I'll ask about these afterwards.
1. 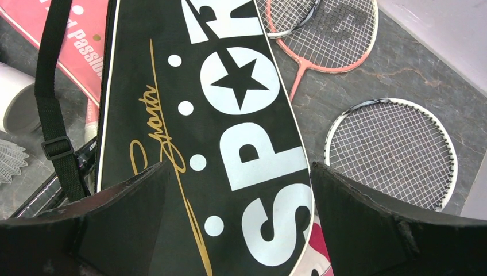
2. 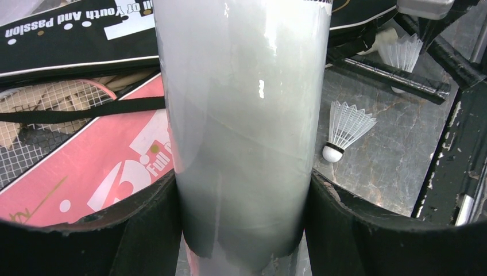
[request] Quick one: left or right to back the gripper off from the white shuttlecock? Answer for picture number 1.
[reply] Right
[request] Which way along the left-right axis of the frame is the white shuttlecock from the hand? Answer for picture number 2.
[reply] Right
